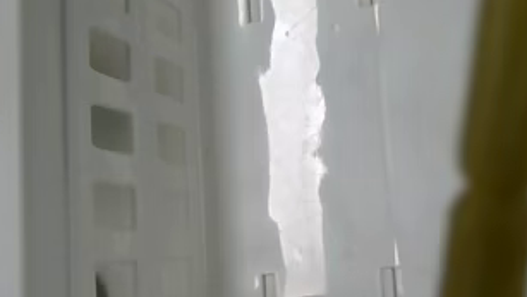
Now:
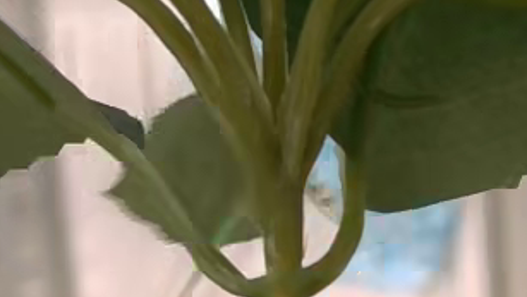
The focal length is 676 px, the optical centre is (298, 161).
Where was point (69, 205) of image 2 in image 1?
[211, 102]
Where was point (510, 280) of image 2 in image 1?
out of view
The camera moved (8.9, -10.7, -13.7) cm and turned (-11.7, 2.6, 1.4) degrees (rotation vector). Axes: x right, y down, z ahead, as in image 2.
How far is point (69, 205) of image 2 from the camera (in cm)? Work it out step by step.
In image 1: (211, 102)
Lens distortion: small
Without the rotation = (211, 102) rotated by (11.7, -2.6, -1.4) degrees = (172, -40)
Shift in y = -40 - 205 = -245 px
Pixels from centre = -40 - 161 = -201 px
Depth = (focal length * move down - pixels from centre * move ahead) / shift = (676 * (-10.7) - (-201) * (-13.7)) / (-245) = (-7233.2 - 2753.7) / (-245) = -9986.9 / (-245) = 40.8 cm
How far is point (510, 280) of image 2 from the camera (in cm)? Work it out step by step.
In image 1: out of view, so can't triangulate
Estimated depth ~ 36.6 cm
